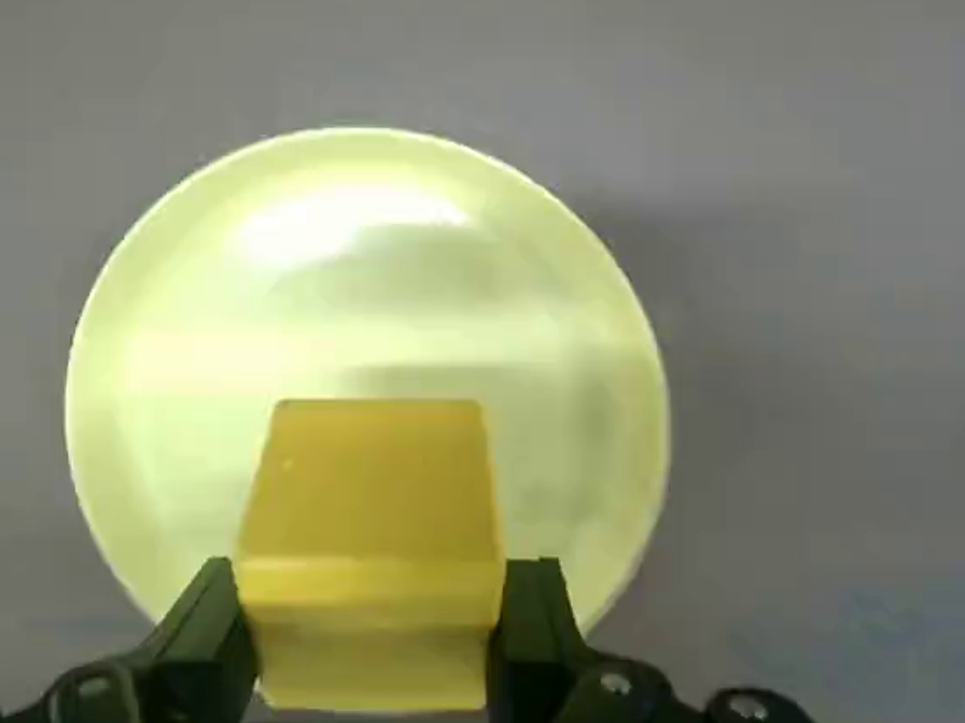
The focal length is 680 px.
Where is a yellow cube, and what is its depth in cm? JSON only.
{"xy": [368, 506], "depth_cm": 12.7}
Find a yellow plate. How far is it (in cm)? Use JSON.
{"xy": [368, 261], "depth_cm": 21.2}
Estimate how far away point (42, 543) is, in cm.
24.0
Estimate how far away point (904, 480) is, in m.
0.221
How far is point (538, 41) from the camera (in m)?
0.201
